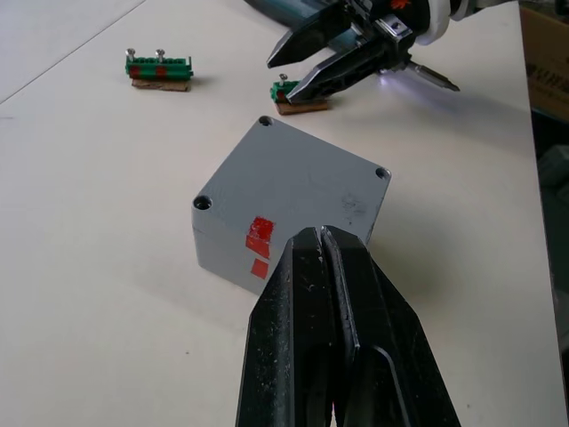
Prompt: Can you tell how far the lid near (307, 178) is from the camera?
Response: Estimated at 171 millimetres.

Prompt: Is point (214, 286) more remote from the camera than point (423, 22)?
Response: nope

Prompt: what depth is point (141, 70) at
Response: 260 millimetres, roughly.

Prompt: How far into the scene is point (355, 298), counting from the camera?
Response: Around 64 millimetres.

